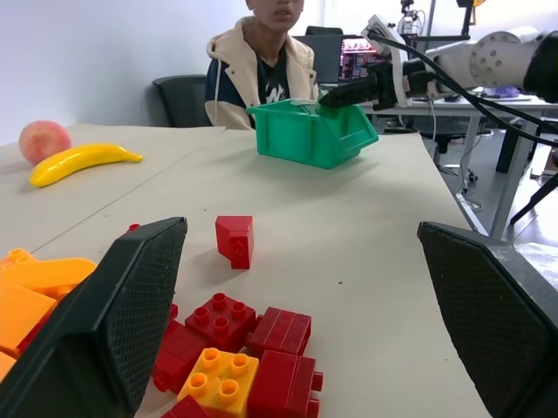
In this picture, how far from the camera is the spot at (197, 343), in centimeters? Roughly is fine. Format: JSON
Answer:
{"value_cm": 20}
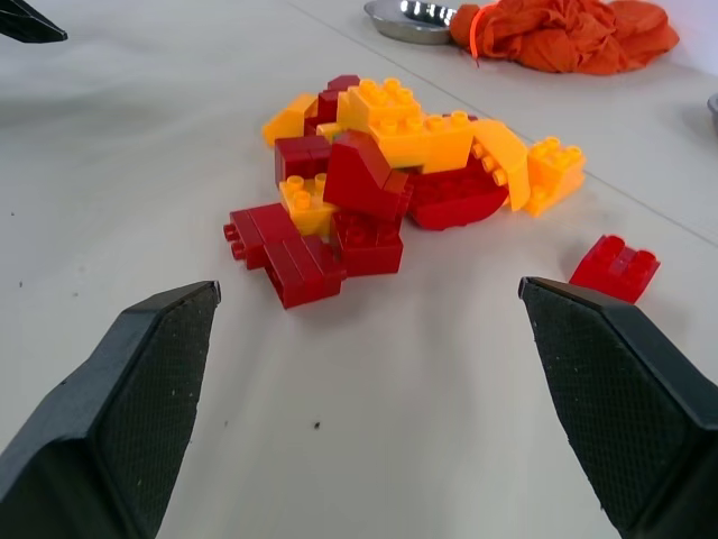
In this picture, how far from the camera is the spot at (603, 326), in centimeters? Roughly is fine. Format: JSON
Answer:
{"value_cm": 7}
